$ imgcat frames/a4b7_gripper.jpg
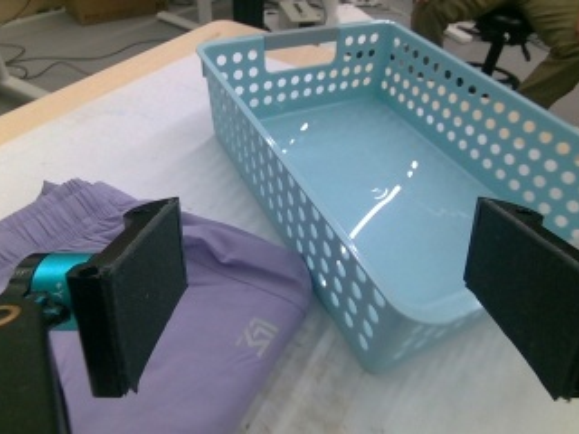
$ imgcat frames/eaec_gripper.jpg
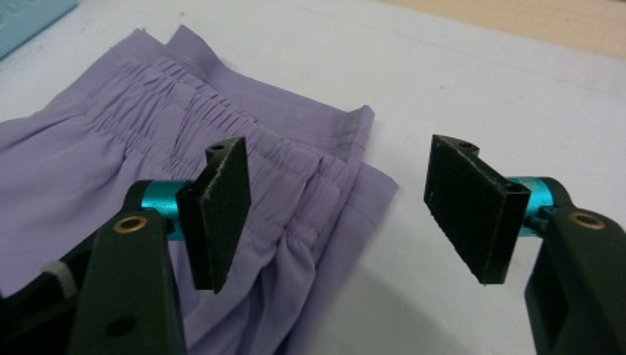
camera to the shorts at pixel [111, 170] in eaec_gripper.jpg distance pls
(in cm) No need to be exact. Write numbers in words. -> thirteen centimetres
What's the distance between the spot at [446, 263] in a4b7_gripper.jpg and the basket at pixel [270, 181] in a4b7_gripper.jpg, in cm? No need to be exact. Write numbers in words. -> fourteen centimetres
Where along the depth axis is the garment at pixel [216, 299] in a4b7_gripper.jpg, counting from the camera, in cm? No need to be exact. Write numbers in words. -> twenty-four centimetres
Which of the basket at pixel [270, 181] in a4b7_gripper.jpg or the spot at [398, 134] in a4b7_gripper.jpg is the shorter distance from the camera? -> the basket at pixel [270, 181] in a4b7_gripper.jpg
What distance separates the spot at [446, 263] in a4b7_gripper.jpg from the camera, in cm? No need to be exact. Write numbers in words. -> twenty-nine centimetres
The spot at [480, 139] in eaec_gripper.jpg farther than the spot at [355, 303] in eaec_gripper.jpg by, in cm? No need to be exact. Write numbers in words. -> three centimetres
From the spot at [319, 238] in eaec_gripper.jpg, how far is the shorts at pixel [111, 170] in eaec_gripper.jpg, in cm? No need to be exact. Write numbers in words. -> nine centimetres
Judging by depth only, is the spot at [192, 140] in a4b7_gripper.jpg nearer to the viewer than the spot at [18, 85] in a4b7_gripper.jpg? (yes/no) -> yes
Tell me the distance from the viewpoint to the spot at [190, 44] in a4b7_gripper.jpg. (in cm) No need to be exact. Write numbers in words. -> fifty-five centimetres
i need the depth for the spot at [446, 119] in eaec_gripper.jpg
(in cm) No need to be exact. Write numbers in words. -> sixteen centimetres
